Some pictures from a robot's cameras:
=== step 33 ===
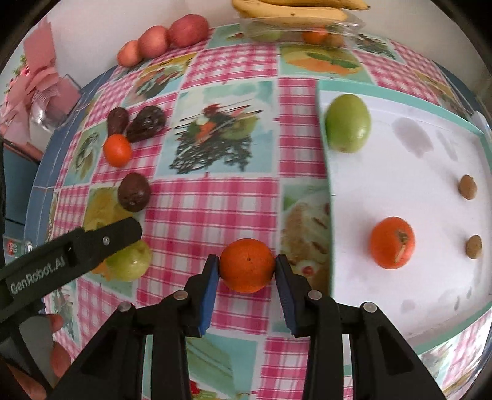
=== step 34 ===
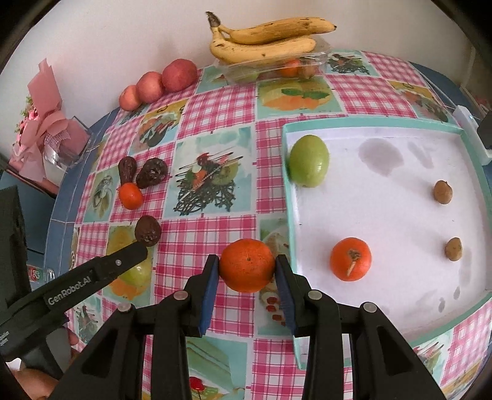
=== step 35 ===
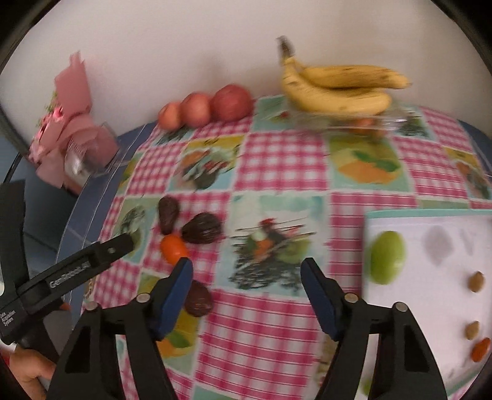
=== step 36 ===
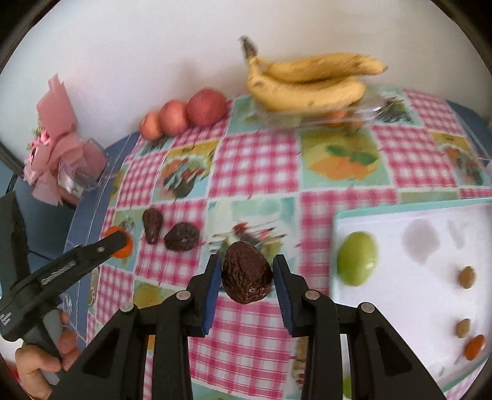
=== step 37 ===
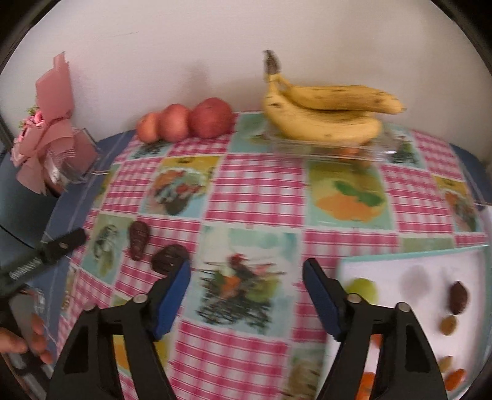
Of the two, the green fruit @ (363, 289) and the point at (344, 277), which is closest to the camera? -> green fruit @ (363, 289)
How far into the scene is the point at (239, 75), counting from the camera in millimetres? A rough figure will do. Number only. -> 289
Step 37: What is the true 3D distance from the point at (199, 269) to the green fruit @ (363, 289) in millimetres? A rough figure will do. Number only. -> 173
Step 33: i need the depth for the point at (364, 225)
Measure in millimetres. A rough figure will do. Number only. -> 121
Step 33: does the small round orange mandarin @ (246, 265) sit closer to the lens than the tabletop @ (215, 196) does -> Yes.
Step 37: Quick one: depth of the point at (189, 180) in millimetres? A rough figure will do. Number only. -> 274
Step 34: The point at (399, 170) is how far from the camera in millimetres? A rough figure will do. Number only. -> 154
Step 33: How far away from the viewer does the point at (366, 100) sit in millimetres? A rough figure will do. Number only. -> 133
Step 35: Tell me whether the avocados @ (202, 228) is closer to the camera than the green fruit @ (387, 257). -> No.
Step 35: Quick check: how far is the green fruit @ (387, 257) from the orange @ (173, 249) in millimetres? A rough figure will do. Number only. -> 217
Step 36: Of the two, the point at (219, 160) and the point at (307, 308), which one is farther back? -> point at (219, 160)
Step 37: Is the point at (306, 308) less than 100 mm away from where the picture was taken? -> No.
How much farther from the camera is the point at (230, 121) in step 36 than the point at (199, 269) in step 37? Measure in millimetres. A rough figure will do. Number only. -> 117
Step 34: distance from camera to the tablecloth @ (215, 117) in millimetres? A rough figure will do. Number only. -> 252
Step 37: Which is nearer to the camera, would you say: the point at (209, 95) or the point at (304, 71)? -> point at (304, 71)
